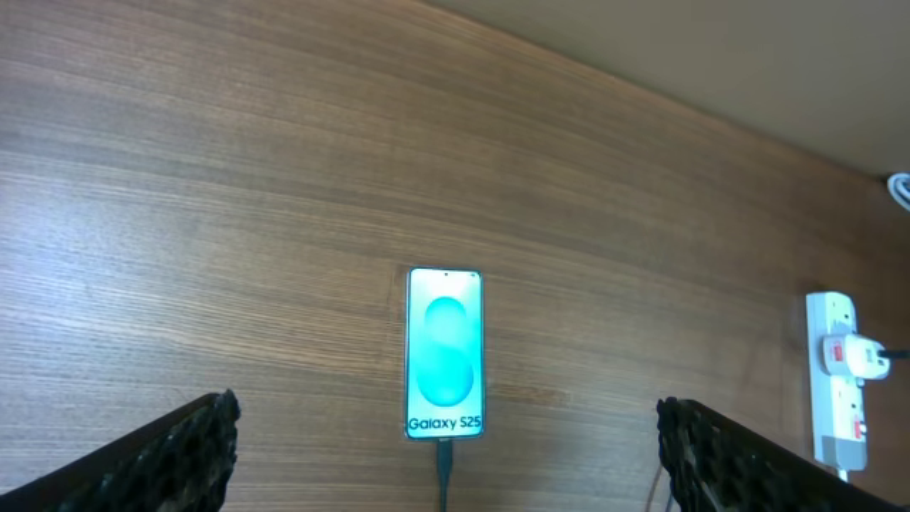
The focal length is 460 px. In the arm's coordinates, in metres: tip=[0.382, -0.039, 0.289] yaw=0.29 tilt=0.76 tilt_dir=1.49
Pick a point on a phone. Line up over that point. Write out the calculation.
Phone: at (445, 353)
Where the gripper would land: (331, 383)
Offset right in the picture ≈ 0.095 m
Offset up in the picture ≈ 0.026 m
Picture right, in the arm's axes = (cos(yaw), sin(yaw)) = (cos(0.29), sin(0.29)) = (0.958, 0.286)
Picture up, in the arm's axes = (-sin(yaw), cos(yaw)) = (-0.286, 0.958)
Move = offset right · picture right + offset up · picture up = 0.095 · (0.958, 0.286) + 0.026 · (-0.286, 0.958) = (0.084, 0.052) m
Goal = tip + move = (0.382, -0.039) + (0.084, 0.052) = (0.466, 0.013) m
Distance to move = √(0.084² + 0.052²) = 0.099 m
Lined up before moving (within 0.02 m)? 0.099 ≥ 0.02, so no
